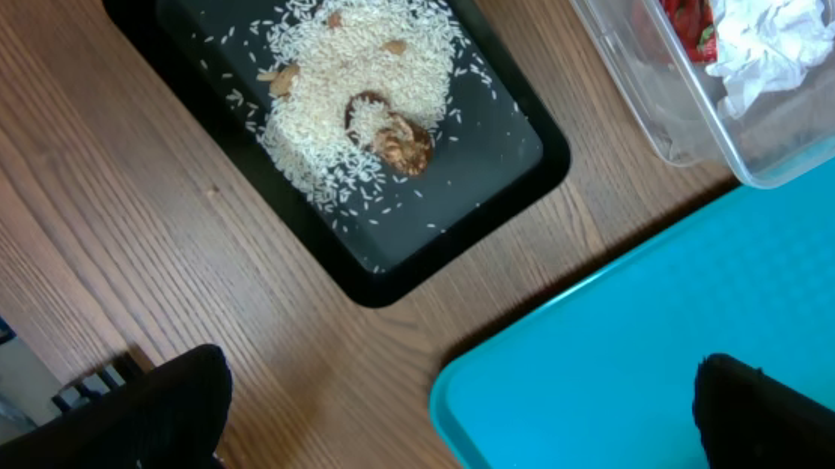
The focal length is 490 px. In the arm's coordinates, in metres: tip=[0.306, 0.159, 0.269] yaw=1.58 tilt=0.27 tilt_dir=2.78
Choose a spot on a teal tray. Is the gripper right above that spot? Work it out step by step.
Teal tray: at (786, 281)
Spot straight below the gripper: (428, 171)
Error right in the picture ≈ 0.297 m
Error up in the picture ≈ -0.094 m
Picture right, in the arm's axes = (cos(yaw), sin(yaw)) = (cos(1.58), sin(1.58)) = (-0.009, 1.000)
Picture up, in the arm's axes = (-sin(yaw), cos(yaw)) = (-1.000, -0.009)
Move = error right × picture right + error up × picture up = 0.297 × (-0.009, 1.000) + (-0.094) × (-1.000, -0.009) = (0.091, 0.298) m
Target = tip + move = (0.306, 0.159) + (0.091, 0.298) = (0.397, 0.457) m
Length of the move = √(0.091² + 0.298²) = 0.312 m
Lined up (within 0.02 m)? 0.312 ≥ 0.02, so no
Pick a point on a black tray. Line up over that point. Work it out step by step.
Black tray: at (495, 169)
Spot straight below the gripper: (428, 171)
Error right in the picture ≈ 0.050 m
Error up in the picture ≈ 0.002 m
Picture right, in the arm's axes = (cos(yaw), sin(yaw)) = (cos(1.58), sin(1.58)) = (-0.009, 1.000)
Picture up, in the arm's axes = (-sin(yaw), cos(yaw)) = (-1.000, -0.009)
Move = error right × picture right + error up × picture up = 0.050 × (-0.009, 1.000) + 0.002 × (-1.000, -0.009) = (-0.002, 0.050) m
Target = tip + move = (0.306, 0.159) + (-0.002, 0.050) = (0.304, 0.209) m
Length of the move = √((-0.002)² + 0.050²) = 0.050 m
Already lined up (within 0.02 m)? 0.050 ≥ 0.02, so no
